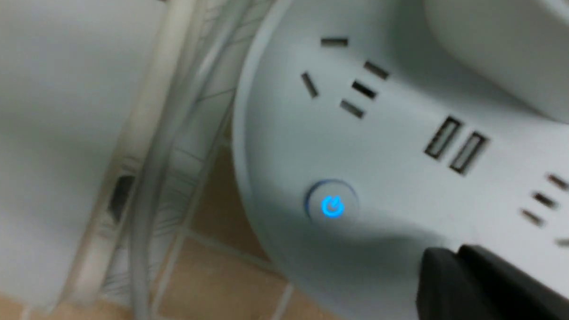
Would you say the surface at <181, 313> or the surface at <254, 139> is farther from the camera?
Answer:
My answer is the surface at <181, 313>.
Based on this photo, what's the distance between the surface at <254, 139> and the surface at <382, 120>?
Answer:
It's about 4.2 cm.
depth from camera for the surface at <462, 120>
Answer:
Approximately 13.6 cm.
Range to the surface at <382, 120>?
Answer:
It's roughly 13.8 cm from the lens.
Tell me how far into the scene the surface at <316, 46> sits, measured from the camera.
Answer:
Roughly 13.5 cm.
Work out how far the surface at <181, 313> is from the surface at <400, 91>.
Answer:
I'd say 11.6 cm.
